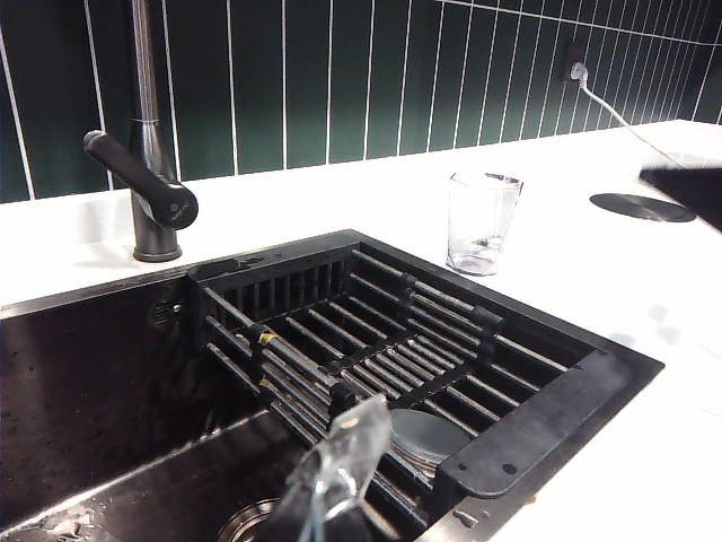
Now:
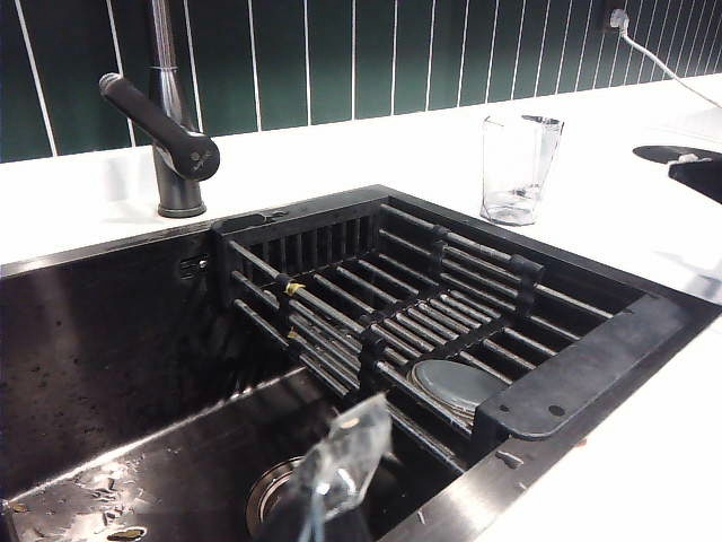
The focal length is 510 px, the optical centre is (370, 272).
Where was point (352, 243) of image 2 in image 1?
[324, 286]
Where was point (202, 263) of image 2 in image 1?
[176, 307]
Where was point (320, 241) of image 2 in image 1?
[293, 285]
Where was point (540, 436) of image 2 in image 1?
[495, 494]
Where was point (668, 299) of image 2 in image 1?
[614, 355]
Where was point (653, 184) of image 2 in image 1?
[607, 233]
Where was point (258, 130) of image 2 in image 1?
[235, 174]
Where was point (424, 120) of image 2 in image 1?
[395, 165]
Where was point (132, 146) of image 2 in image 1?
[110, 189]
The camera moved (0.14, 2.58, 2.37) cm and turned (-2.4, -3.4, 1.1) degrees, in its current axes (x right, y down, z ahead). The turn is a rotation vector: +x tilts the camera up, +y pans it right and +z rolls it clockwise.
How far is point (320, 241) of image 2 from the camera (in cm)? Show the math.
Same point in image 1: (293, 285)
Lens distortion: small
Without the rotation = (293, 285) rotated by (2.4, 3.4, -1.1) degrees = (324, 265)
Disparity in y = 265 - 241 = 24 px
Pixels from centre = 265 - 272 = -7 px
Depth = (focal length * move down - pixels from centre * move ahead) / disparity = (510 * 2.58 - (-7) * 2.37) / 24 = (1315.8 - (-16.59)) / 24 = 1332.39 / 24 = 55.5 cm
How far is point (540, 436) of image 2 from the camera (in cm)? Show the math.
Same point in image 1: (495, 494)
Lens distortion: small
Without the rotation = (495, 494) rotated by (2.4, 3.4, -1.1) degrees = (529, 470)
Disparity in y = 470 - 436 = 34 px
Pixels from centre = 470 - 272 = 198 px
Depth = (focal length * move down - pixels from centre * move ahead) / disparity = (510 * 2.58 - 198 * 2.37) / 34 = (1315.8 - 469.26) / 34 = 846.54 / 34 = 24.9 cm
